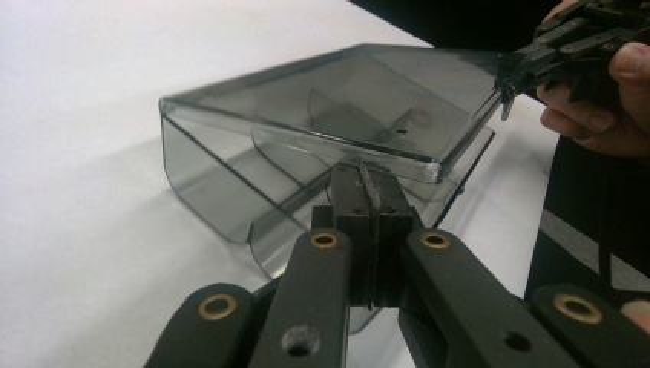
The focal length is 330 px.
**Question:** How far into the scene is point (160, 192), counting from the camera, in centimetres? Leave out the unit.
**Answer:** 16.7

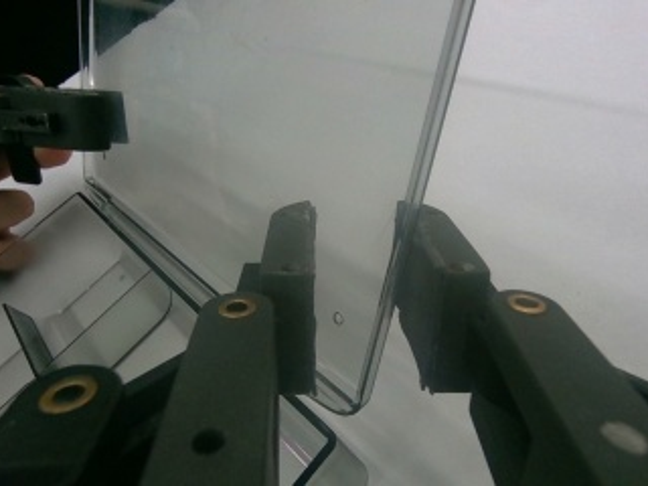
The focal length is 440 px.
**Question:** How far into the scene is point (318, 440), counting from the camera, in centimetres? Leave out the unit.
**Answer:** 10.0

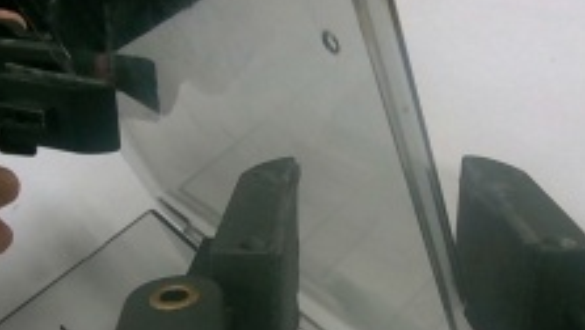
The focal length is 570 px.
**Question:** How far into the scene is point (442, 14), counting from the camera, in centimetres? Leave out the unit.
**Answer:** 40.4

